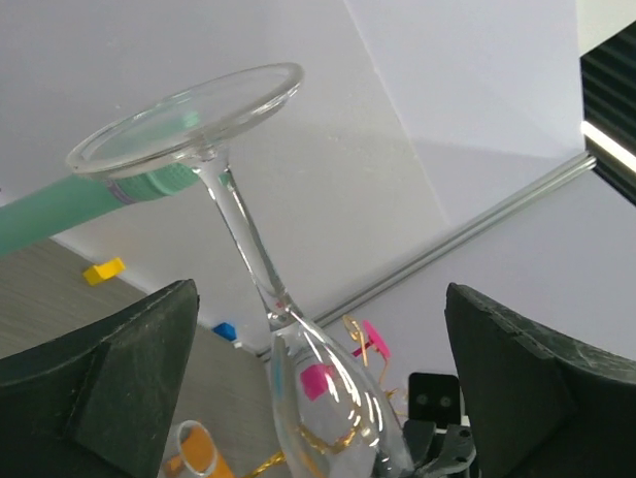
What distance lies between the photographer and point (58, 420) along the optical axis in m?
0.07

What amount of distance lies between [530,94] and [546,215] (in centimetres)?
29.6

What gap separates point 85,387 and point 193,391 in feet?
2.62

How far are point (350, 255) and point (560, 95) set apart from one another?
1.792ft

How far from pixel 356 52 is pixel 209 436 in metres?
0.69

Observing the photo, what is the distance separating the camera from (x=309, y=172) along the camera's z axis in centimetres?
81.9

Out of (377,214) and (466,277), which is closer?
(377,214)

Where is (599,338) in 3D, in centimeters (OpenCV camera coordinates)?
(54.1, 19.0, 83.6)

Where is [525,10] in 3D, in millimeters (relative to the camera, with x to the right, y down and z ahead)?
(346, -380, 728)

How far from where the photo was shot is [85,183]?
29.7 centimetres

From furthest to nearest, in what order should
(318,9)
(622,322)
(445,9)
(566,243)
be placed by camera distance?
1. (566,243)
2. (622,322)
3. (445,9)
4. (318,9)

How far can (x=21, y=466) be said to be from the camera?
0.218ft

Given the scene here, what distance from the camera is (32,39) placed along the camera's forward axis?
1.787ft

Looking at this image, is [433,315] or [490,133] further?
[433,315]

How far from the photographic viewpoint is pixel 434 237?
1075 millimetres

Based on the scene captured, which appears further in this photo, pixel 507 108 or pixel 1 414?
pixel 507 108

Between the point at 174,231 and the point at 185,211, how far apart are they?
5.0 centimetres

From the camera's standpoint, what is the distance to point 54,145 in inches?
25.21

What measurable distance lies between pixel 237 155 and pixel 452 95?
1.306 feet

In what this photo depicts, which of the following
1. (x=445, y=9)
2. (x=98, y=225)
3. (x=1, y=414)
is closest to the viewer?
(x=1, y=414)

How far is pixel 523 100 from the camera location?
2.820 ft

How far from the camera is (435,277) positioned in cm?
106.9

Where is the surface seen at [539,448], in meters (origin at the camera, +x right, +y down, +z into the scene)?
(0.043, 0.041, 0.085)
